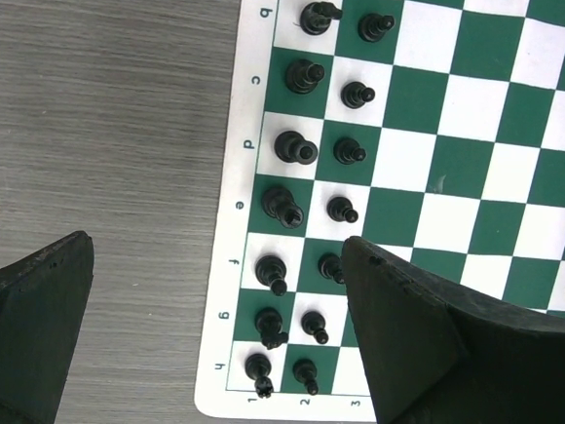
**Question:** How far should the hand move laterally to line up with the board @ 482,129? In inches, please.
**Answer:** Approximately 6.5 in right.

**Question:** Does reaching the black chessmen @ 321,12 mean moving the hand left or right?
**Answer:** Right.

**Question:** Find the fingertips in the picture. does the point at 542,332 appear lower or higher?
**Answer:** In the picture, the point at 542,332 appears lower than the fingertips.

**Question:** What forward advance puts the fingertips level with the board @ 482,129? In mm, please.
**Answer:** Still 117 mm.

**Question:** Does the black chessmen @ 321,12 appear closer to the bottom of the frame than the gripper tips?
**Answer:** No.

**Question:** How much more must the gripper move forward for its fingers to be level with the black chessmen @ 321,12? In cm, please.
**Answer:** It's 12.4 cm.

